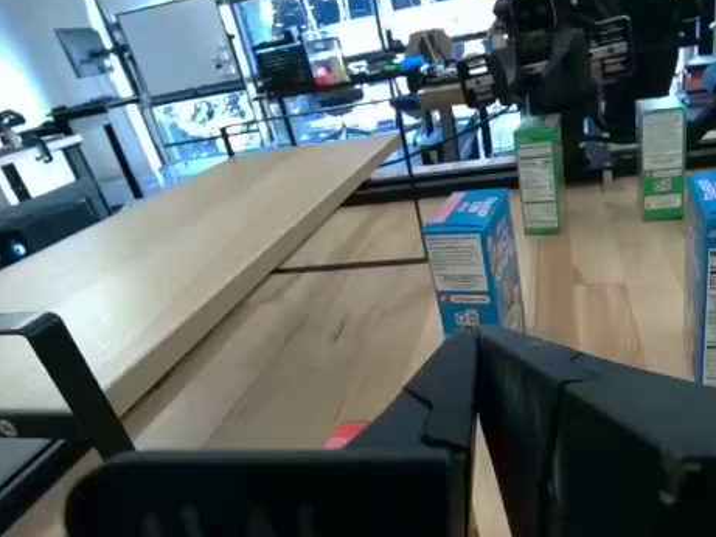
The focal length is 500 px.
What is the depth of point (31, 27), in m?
3.613
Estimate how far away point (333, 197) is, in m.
0.347
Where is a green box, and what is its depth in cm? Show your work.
Position in the image: (660, 112)
Opposite edges: (662, 98), (662, 219)
Size in pixels = 219 − 98 = 121 px
Physical size ≈ 12.8 cm
Distance = focal length × physical size / size in pixels = 500 × 12.8 / 121 = 52.9 cm
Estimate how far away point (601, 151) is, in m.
0.701
